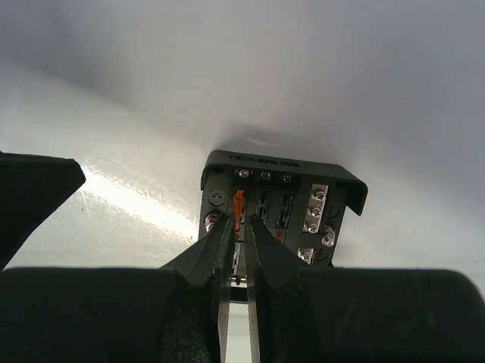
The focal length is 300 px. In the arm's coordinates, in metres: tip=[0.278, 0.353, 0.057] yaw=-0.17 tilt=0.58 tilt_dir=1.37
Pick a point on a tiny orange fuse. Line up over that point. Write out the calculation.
Tiny orange fuse: at (238, 203)
Where the gripper would land: (233, 207)
Gap right in the image ≈ 0.003 m
Gap up in the image ≈ 0.002 m
Image right, in the arm's axes = (cos(yaw), sin(yaw)) = (cos(-0.17), sin(-0.17)) = (0.986, -0.169)
Image up, in the arm's axes = (-sin(yaw), cos(yaw)) = (0.169, 0.986)
Move = gap right · image right + gap up · image up = 0.003 · (0.986, -0.169) + 0.002 · (0.169, 0.986) = (0.003, 0.001) m
Goal = tip + move = (0.278, 0.353) + (0.003, 0.001) = (0.281, 0.354) m
Length of the move = √(0.003² + 0.001²) = 0.003 m
Lined up already (within 0.02 m)? 0.003 < 0.02, so yes
